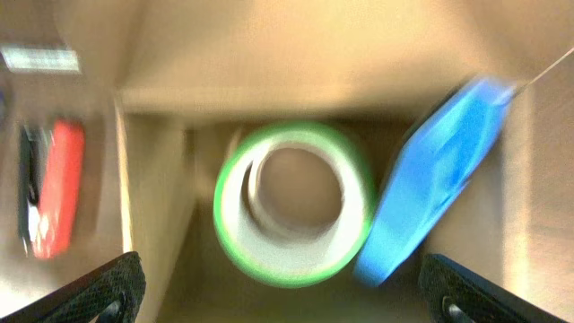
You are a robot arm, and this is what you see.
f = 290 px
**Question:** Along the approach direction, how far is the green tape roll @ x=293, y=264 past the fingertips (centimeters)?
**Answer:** 7.3 centimeters

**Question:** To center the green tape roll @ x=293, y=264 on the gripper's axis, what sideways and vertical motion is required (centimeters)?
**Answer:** 0.6 centimeters right, then 7.0 centimeters down

